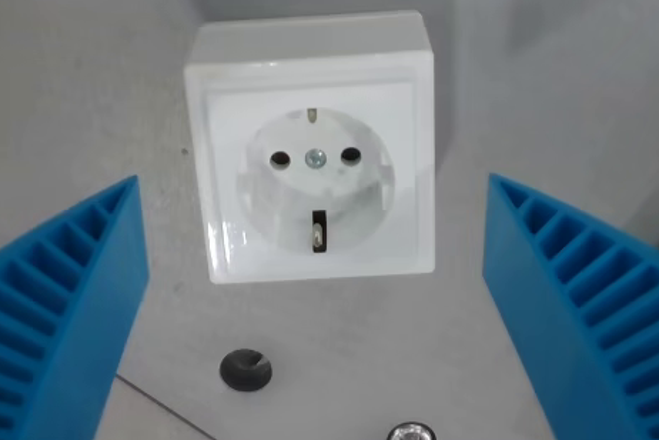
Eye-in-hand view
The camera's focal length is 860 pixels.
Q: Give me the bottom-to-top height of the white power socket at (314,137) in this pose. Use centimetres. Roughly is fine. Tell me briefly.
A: The white power socket at (314,137) rises 5 centimeters from the table.
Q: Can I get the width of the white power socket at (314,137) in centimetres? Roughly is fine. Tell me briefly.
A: The white power socket at (314,137) is roughly 6 centimeters across.
